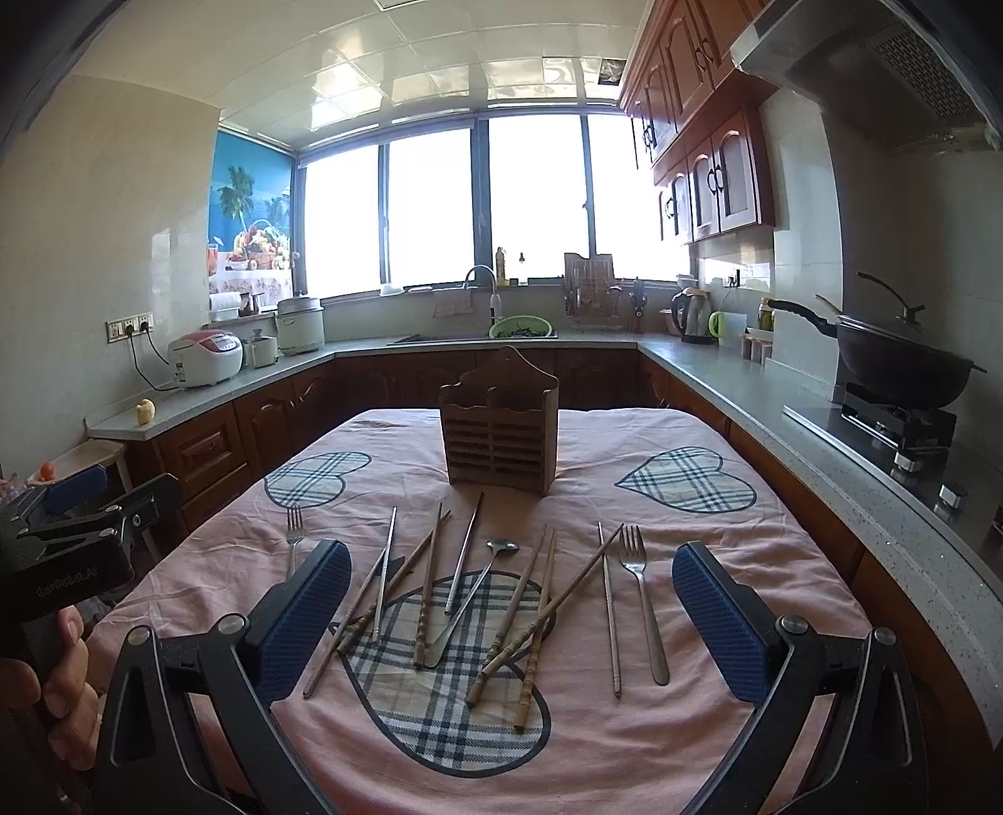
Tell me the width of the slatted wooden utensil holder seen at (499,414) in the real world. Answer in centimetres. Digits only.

15.7

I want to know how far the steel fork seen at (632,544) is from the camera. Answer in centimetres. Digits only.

39.3

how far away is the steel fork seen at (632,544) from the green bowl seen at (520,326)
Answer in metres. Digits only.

1.739

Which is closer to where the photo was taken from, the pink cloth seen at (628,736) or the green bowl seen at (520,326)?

pink cloth

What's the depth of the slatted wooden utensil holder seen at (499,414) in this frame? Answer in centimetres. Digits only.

49.5

